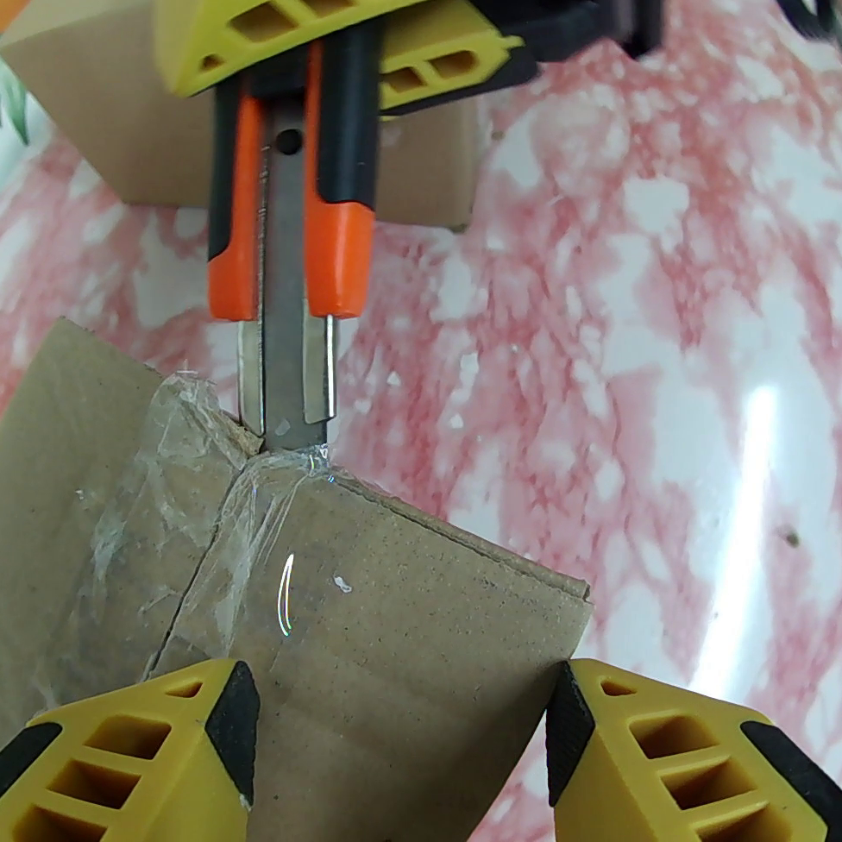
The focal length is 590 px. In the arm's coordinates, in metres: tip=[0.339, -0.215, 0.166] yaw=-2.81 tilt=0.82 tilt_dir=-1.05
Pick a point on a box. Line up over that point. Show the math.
Box: at (128, 539)
Where the gripper would land: (366, 671)
Gap right in the image: about -0.046 m
Gap up in the image: about 0.022 m
Image right, in the arm's axes = (cos(yaw), sin(yaw)) = (cos(-2.81), sin(-2.81)) = (-0.946, -0.326)
Image up, in the arm's axes = (-sin(yaw), cos(yaw)) = (0.326, -0.946)
Move = gap right * image right + gap up * image up = -0.046 * (-0.946, -0.326) + 0.022 * (0.326, -0.946) = (0.051, -0.006) m
Goal = tip + move = (0.339, -0.215) + (0.051, -0.006) = (0.390, -0.221) m
Length of the move = sqrt(0.051^2 + (-0.006)^2) = 0.051 m
Already lined up (within 0.02 m)? 0.051 >= 0.02, so no
